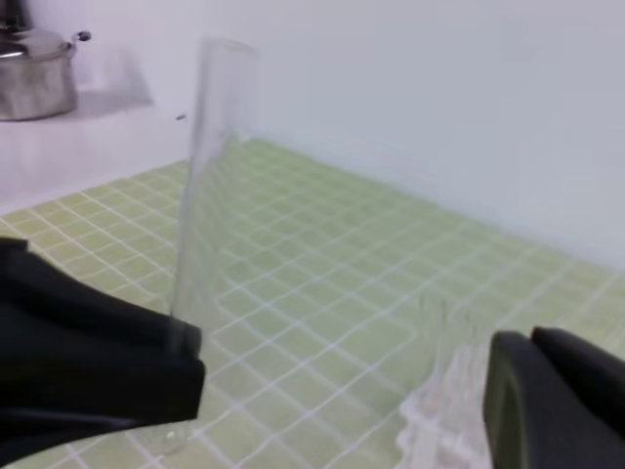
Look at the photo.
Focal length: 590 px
### Give the depth of the steel pot near [34, 73] relative to the camera.
About 124.5 centimeters.

### So how far away from us is point [342, 120] in this picture?
About 95.1 centimeters.

### What's the 3D distance the steel pot near [34, 73] to point [278, 345]?
About 97.3 centimeters.

